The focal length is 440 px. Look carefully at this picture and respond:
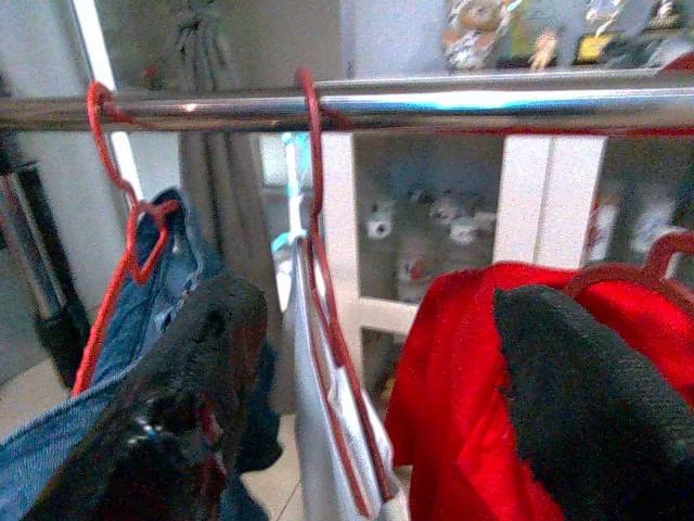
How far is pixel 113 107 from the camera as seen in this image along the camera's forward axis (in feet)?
0.86

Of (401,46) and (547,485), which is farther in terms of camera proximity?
(401,46)

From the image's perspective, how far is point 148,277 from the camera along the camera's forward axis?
29.4 cm

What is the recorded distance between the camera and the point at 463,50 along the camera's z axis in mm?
787

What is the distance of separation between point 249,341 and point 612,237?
75.6 cm

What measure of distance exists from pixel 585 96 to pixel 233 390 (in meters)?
0.17

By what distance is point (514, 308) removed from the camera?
9.3 centimetres

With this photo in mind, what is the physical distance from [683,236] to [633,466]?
0.15 metres

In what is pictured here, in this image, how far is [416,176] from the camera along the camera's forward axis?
86.8cm

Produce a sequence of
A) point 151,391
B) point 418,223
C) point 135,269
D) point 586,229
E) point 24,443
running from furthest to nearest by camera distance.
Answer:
point 418,223 > point 586,229 > point 135,269 > point 24,443 > point 151,391

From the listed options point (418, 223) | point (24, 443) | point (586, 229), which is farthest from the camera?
point (418, 223)

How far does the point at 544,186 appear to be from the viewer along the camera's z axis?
2.099 feet

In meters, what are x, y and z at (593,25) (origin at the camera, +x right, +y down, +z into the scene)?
(0.391, -0.364, 0.693)

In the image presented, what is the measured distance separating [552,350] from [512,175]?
64.1 centimetres

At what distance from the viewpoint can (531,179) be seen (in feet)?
2.12

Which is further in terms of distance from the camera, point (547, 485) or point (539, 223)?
point (539, 223)

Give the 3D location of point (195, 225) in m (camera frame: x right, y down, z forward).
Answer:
(-0.108, -0.022, 0.315)

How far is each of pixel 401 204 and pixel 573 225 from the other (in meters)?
0.33

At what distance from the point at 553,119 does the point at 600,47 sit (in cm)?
63.2

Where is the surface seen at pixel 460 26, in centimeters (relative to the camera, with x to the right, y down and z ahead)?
(20.3, -40.8, 78.2)

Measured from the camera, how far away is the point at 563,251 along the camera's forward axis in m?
0.67

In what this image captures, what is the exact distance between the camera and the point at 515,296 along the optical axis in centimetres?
9.4

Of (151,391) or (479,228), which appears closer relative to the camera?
(151,391)
